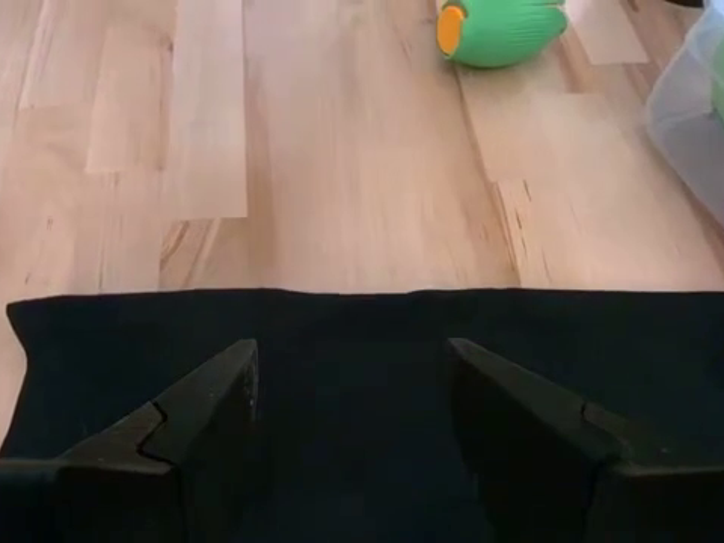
Input: As seen in the photo, which lies farther from the camera: point 73,39 or point 699,312?
Output: Probably point 73,39.
Input: As seen in the photo, which lies farther from the camera: point 82,26 or point 267,225?
Output: Probably point 82,26.
Input: Compute the depth of point 567,219 in camera coordinates. No need to be exact.
Output: Its depth is about 284 mm.
Input: how far is point 353,86 from point 699,67 in real life
No need to be exact.
Output: Looks like 184 mm.
Input: the depth at point 353,86? No need to be exact.
Output: The camera is 313 mm from point 353,86.
Input: 600 mm — is point 699,67 closer than that to the camera?
Output: yep
